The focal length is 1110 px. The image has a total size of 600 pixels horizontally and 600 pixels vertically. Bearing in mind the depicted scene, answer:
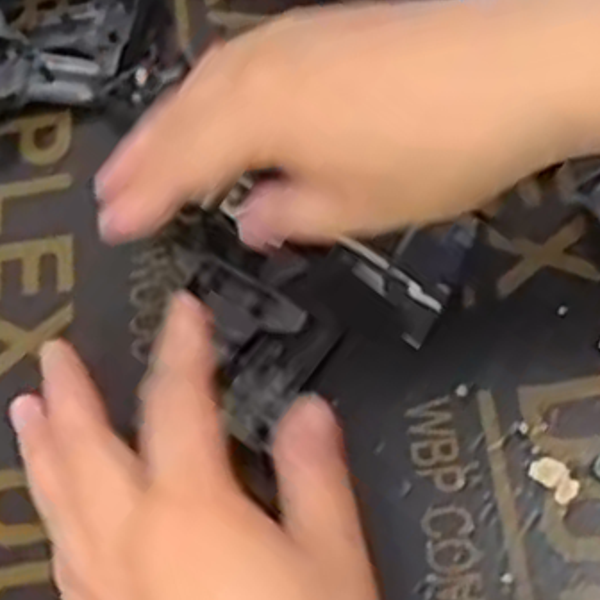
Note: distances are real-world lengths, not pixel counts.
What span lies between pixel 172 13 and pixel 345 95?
21.1cm

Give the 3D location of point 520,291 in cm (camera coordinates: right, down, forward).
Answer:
(8.1, -0.3, 40.8)

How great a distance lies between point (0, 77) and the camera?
479 mm

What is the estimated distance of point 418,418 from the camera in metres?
0.39

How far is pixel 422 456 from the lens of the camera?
386mm

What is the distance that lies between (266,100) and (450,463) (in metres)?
0.14

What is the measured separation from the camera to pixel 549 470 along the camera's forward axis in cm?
37.7

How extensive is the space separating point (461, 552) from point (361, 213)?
121 mm

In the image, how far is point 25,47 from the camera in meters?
0.48

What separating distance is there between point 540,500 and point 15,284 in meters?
0.22

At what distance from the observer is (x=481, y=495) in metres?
0.38

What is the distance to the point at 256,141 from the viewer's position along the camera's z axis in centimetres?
32.4

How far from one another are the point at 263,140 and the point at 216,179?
0.02 m

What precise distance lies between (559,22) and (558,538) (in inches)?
6.59

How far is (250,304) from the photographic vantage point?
0.41m

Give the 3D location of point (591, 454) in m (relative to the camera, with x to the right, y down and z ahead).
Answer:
(0.099, 0.052, 0.377)

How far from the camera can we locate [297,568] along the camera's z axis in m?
0.30

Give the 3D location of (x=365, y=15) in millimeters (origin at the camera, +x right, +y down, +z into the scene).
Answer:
(19, -85, 330)
